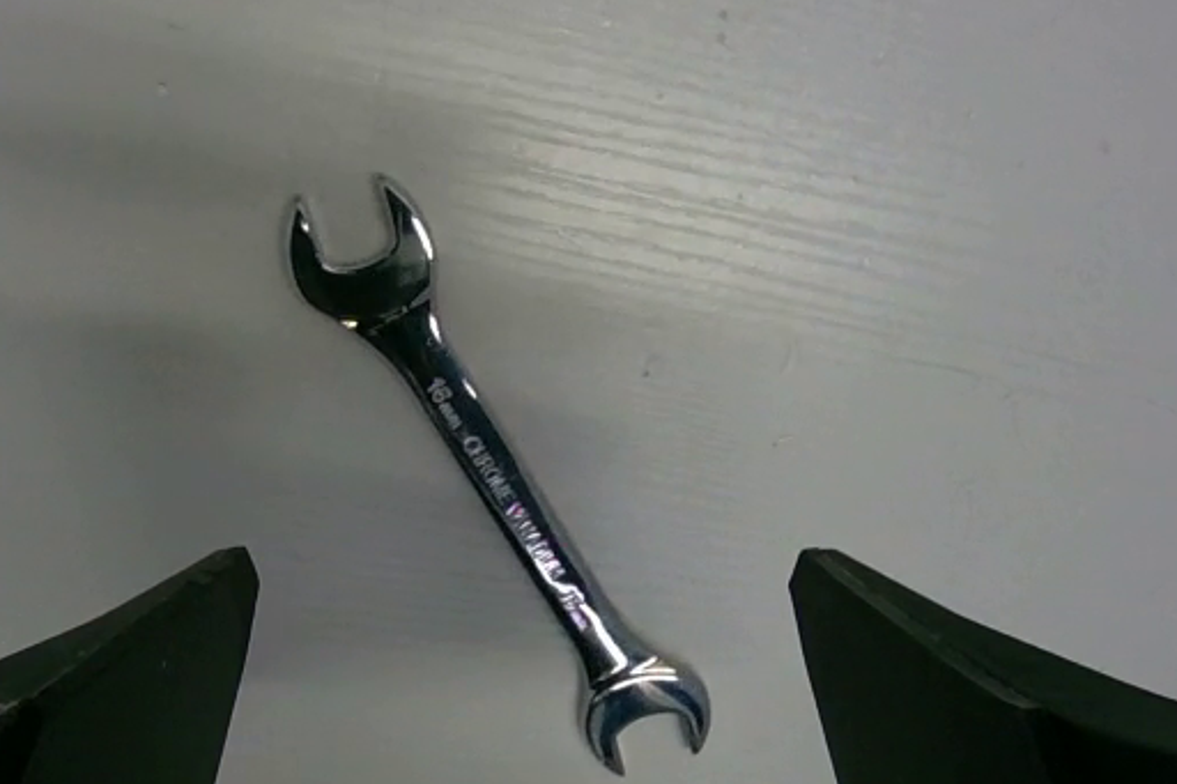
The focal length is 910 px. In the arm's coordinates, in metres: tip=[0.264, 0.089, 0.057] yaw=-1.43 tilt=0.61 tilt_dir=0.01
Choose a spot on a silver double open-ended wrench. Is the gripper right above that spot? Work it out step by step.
Silver double open-ended wrench: pixel (488, 470)
Spot straight below the gripper: (497, 459)
Gap right in the image ~ -0.002 m
Gap up in the image ~ -0.003 m
Image right, in the arm's axes = (cos(yaw), sin(yaw)) = (cos(-1.43), sin(-1.43)) = (0.140, -0.990)
Image up, in the arm's axes = (-sin(yaw), cos(yaw)) = (0.990, 0.140)
Move = gap right * image right + gap up * image up = -0.002 * (0.140, -0.990) + (-0.003) * (0.990, 0.140) = (-0.003, 0.002) m
Target = tip + move = (0.264, 0.089) + (-0.003, 0.002) = (0.261, 0.091) m
Distance to move = sqrt((-0.003)**2 + 0.002**2) = 0.004 m
Lined up (within 0.02 m)? 0.004 < 0.02, so yes
